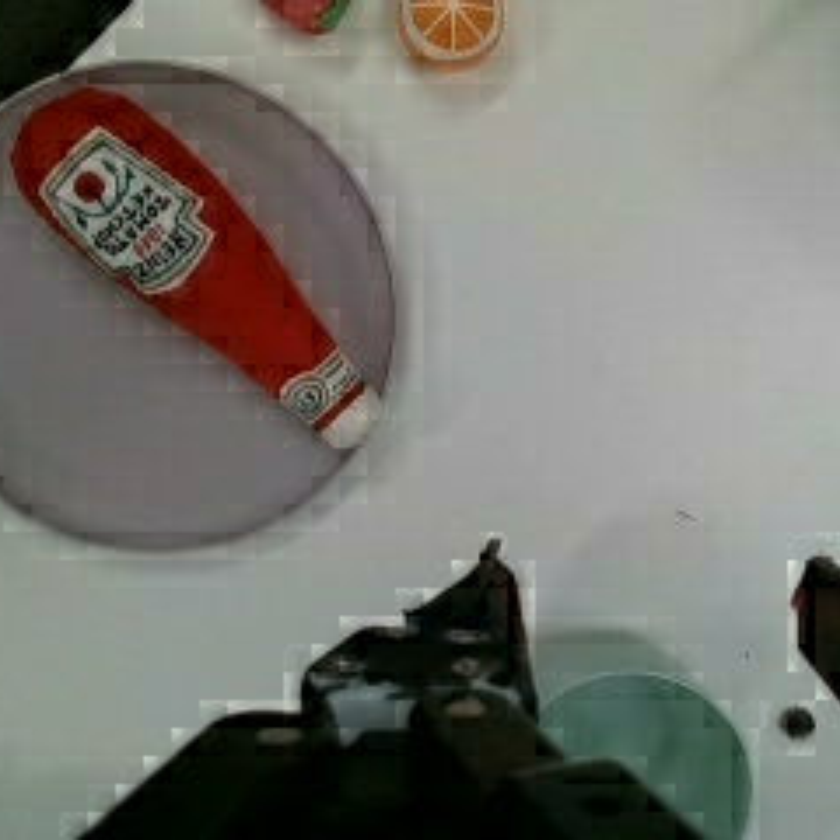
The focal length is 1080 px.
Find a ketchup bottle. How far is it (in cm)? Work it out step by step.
Location: (194, 264)
Edge pixels: (165, 312), (248, 217)
Size in the image = sqrt((248 - 165)**2 + (312 - 217)**2) = 126 px
Physical size ~ 5.7 cm
Depth = focal length * physical size / size in the image = 1080 * 5.7 / 126 = 48.9 cm
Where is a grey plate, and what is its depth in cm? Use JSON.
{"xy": [47, 456], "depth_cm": 52.3}
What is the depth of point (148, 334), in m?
0.523
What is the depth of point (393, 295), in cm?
52.3
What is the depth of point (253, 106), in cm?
51.6
